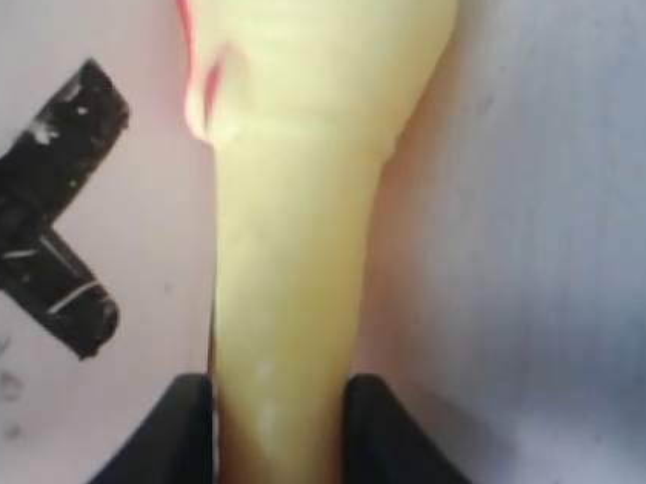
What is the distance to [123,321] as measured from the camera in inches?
5.67

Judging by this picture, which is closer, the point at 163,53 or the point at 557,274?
the point at 557,274

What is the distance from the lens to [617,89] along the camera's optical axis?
0.110 meters

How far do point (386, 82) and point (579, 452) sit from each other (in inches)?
2.39

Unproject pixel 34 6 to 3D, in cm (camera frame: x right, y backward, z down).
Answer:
(-4.7, -12.1, -3.8)

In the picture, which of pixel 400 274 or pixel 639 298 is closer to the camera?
pixel 639 298

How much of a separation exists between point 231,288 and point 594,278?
0.052 meters

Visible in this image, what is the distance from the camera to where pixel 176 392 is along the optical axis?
0.107m

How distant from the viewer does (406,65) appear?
0.350 feet

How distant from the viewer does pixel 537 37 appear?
4.64 inches

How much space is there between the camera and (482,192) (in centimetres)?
12.3

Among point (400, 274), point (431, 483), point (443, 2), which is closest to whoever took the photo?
point (431, 483)

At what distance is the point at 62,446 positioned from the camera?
0.139m

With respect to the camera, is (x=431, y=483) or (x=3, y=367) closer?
(x=431, y=483)

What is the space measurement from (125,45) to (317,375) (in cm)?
7.1

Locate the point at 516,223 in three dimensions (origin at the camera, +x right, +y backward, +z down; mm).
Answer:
(30, -119, -3)

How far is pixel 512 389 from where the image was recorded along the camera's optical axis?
0.119 metres

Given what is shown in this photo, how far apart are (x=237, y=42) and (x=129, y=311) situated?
6.2 cm

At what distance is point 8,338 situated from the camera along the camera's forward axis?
0.126 meters

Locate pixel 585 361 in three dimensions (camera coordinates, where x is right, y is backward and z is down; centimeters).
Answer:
(3.7, -11.2, 1.7)

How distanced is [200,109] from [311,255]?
0.094 ft

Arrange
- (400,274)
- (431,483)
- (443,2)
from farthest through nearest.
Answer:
(400,274) → (443,2) → (431,483)
